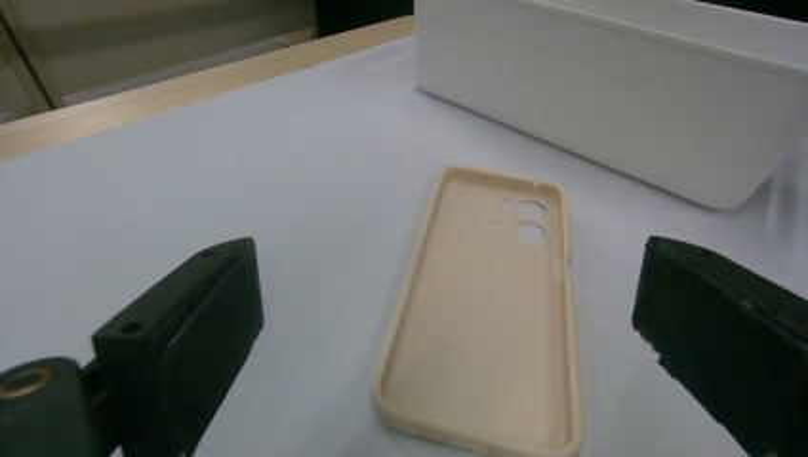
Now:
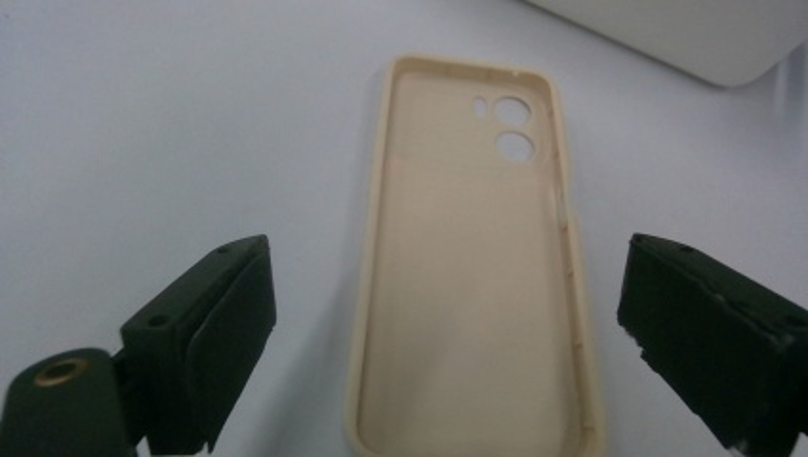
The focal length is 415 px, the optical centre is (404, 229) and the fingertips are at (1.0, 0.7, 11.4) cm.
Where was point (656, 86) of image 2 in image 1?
[656, 205]
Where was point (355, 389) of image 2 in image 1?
[382, 369]
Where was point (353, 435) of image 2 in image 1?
[378, 393]
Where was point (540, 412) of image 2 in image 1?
[529, 415]
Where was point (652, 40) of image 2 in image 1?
[649, 171]
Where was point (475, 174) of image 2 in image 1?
[497, 246]
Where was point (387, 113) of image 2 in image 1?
[435, 201]
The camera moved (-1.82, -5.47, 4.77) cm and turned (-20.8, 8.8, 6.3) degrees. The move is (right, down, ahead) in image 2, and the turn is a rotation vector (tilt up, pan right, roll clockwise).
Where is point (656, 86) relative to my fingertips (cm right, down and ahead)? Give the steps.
In image 1: (656, 205)
Lens distortion: small
With the camera's turn undone = (656, 205) rotated by (20.8, -8.8, -6.3) degrees = (583, 26)
Parallax in x = 583 − 656 = -73 px
Pixels from centre = 583 − 404 = 179 px
Depth = (focal length × move right − pixels from centre × move ahead) ÷ parallax = (415 × (-1.82) − 179 × 4.77) ÷ (-73) = (-755.3 − 853.83) ÷ (-73) = -1609.13 ÷ (-73) = 22.0 cm
Right of the camera ≈ 13.5 cm
Down from the camera ≈ -7.7 cm
Offset = (right, down, depth) − fingertips = (13.5, -7.7, 22.0) − (1.0, 0.7, 11.4) = (12.5, -8.4, 10.6) cm
Between the fingers? no
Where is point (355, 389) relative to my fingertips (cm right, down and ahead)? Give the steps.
In image 1: (382, 369)
Lens distortion: small
With the camera's turn undone = (382, 369) rotated by (20.8, -8.8, -6.3) degrees = (326, 219)
Parallax in y = 219 − 389 = -170 px
Pixels from centre = 219 − 229 = -10 px
Depth = (focal length × move down − pixels from centre × move ahead) ÷ parallax = (415 × (-5.47) − (-10) × 4.77) ÷ (-170) = (-2270.05 − (-47.7)) ÷ (-170) = -2222.35 ÷ (-170) = 13.1 cm
Right of the camera = (x − centre x) × depth ÷ focal length = (355 − 404) × 13.1 ÷ 415 = -1.5 cm
Down from the camera = (y − centre y) × depth ÷ focal length = (389 − 229) × 13.1 ÷ 415 = 5.1 cm
Offset = (right, down, depth) − fingertips = (-1.5, 5.1, 13.1) − (1.0, 0.7, 11.4) = (-2.5, 4.4, 1.7) cm
Between the fingers? no
